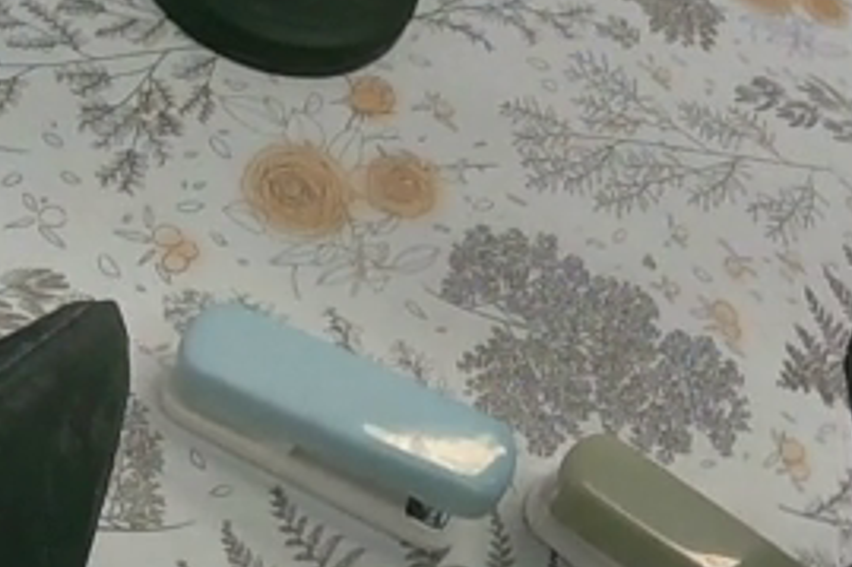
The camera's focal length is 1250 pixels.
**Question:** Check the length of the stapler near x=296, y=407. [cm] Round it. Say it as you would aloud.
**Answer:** ten centimetres

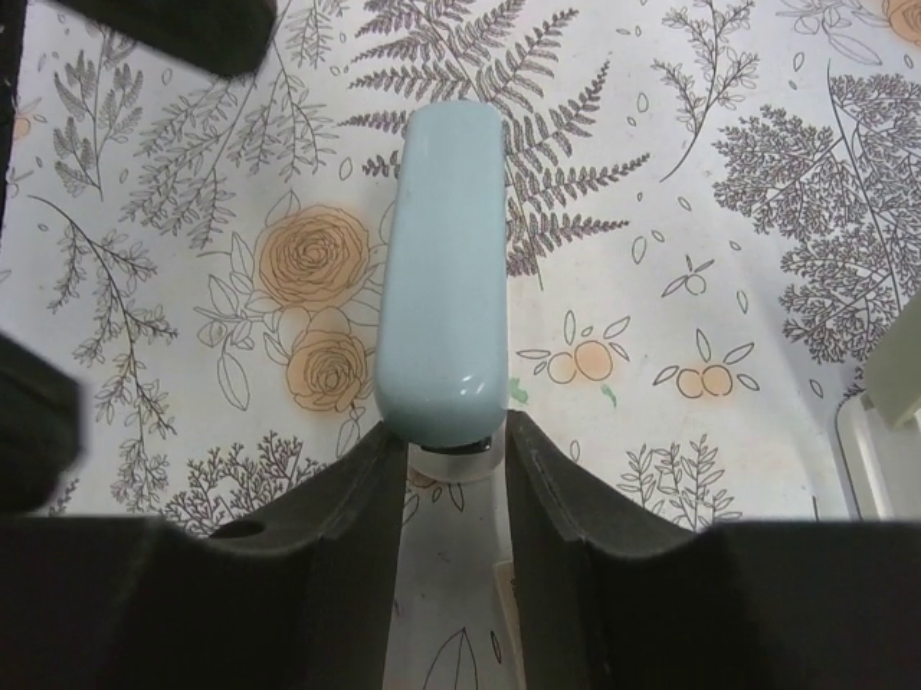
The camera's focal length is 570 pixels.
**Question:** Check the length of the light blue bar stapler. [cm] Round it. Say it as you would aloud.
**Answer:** eleven centimetres

